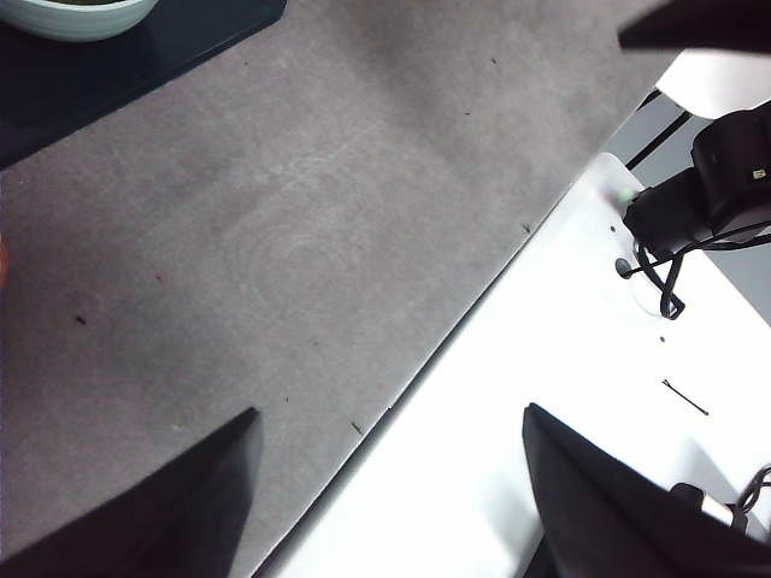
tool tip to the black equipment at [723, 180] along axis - 286 mm.
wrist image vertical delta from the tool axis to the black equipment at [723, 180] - Up: 8 mm.
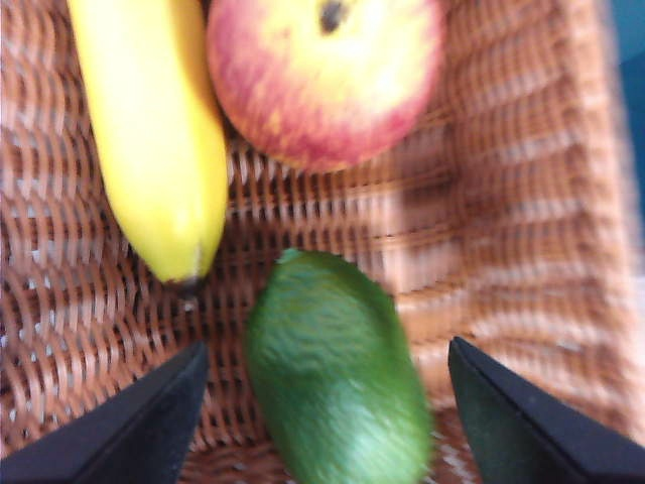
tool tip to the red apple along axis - 21 mm.
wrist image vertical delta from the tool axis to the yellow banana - Up: 54 mm.
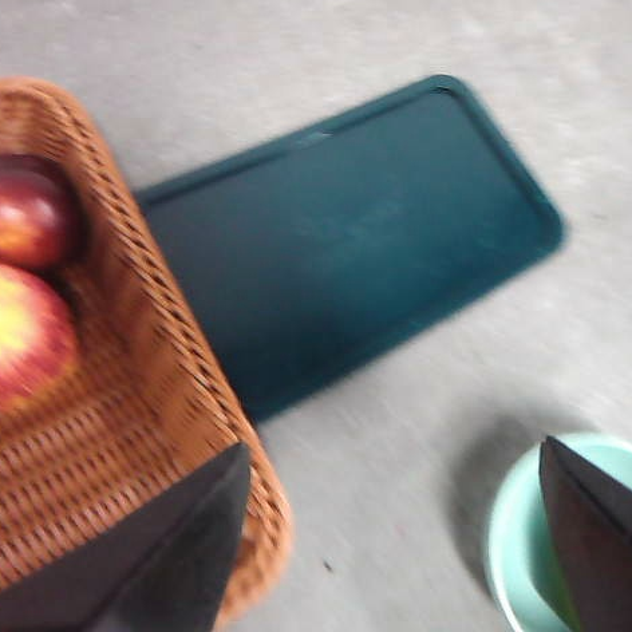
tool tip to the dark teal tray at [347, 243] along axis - 282 mm.
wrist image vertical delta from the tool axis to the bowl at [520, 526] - Down: 173 mm.
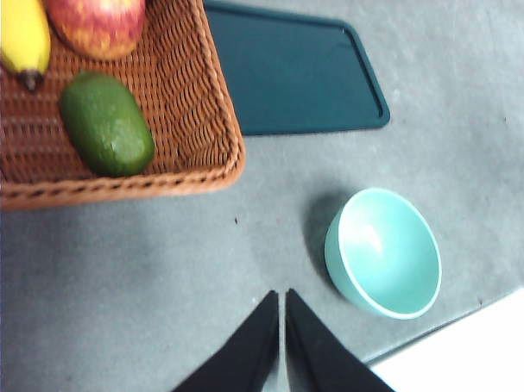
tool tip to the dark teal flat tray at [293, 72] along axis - 378 mm.
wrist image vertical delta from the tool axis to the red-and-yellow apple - Up: 96 mm.
